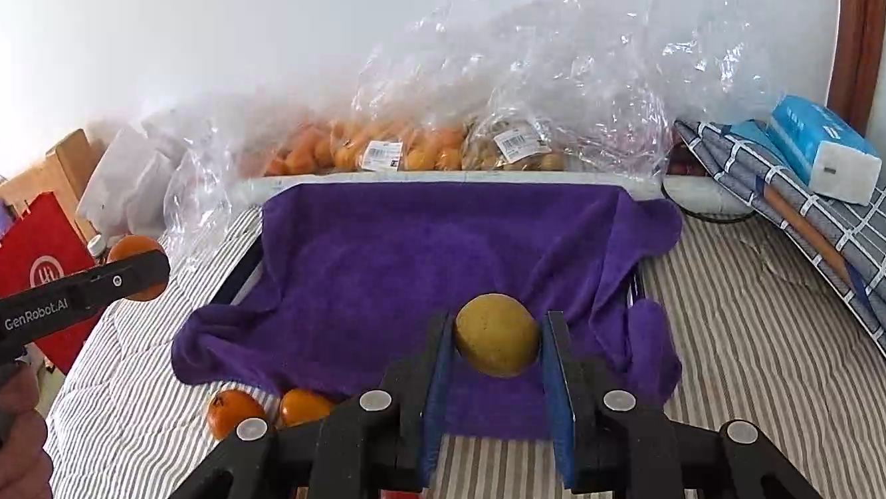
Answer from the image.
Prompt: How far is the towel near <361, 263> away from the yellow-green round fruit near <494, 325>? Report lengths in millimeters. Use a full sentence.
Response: The yellow-green round fruit near <494, 325> lies at a distance from the towel near <361, 263> of about 261mm.

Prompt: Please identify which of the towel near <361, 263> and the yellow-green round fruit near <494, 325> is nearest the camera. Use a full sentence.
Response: Of the towel near <361, 263> and the yellow-green round fruit near <494, 325>, nearest the camera position is the yellow-green round fruit.

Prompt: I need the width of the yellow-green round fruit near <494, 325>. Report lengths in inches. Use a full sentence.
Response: The breadth of the yellow-green round fruit near <494, 325> is about 1.0in.

